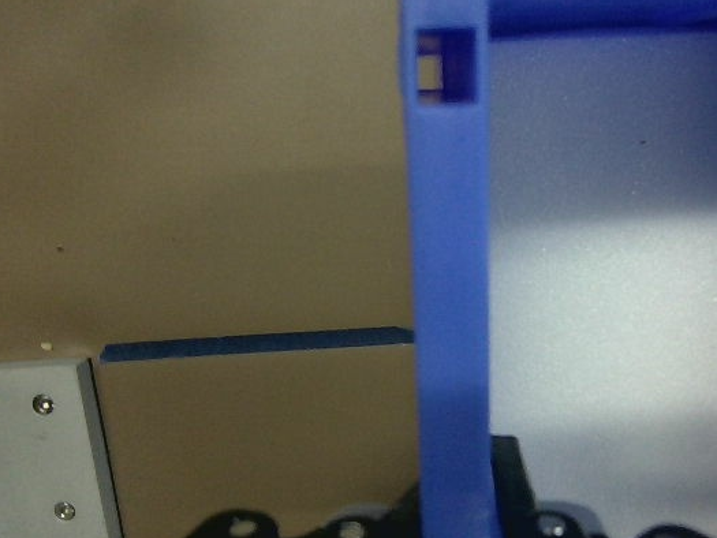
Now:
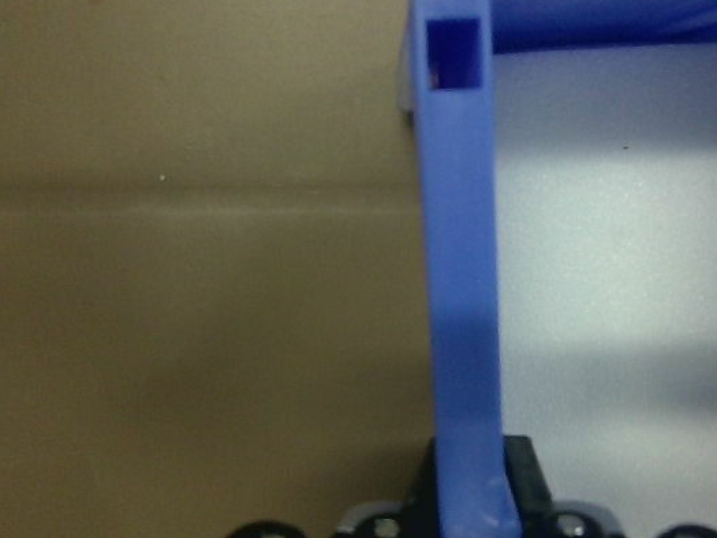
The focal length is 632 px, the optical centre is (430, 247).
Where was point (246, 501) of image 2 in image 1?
[221, 120]
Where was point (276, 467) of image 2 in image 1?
[246, 84]
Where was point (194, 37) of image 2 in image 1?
out of view
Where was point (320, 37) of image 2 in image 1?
out of view
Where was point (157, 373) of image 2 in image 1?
out of view
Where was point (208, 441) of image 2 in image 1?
[184, 61]
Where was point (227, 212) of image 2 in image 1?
out of view
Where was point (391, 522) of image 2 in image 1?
on the gripper
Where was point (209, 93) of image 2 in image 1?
out of view
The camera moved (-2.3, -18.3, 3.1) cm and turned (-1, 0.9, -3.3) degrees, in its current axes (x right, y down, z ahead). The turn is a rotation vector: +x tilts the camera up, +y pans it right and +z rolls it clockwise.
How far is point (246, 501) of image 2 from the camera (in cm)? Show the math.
Match in image 1: (221, 120)
Lens distortion: small
With the camera's turn undone = (221, 120) rotated by (1, -0.9, 3.3) degrees = (217, 96)
Parallax in y = 96 - 501 = -405 px
Pixels from centre = 96 - 247 = -151 px
Depth = (focal length * move down - pixels from centre * move ahead) / parallax = (632 * (-18.3) - (-151) * 3.1) / (-405) = (-11565.6 - (-468.1)) / (-405) = -11097.5 / (-405) = 27.4 cm
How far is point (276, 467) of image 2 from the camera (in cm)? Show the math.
Match in image 1: (246, 84)
Lens distortion: small
With the camera's turn undone = (246, 84) rotated by (1, -0.9, 3.3) degrees = (244, 61)
Parallax in y = 61 - 467 = -406 px
Pixels from centre = 61 - 247 = -186 px
Depth = (focal length * move down - pixels from centre * move ahead) / parallax = (632 * (-18.3) - (-186) * 3.1) / (-406) = (-11565.6 - (-576.6)) / (-406) = -10989 / (-406) = 27.1 cm
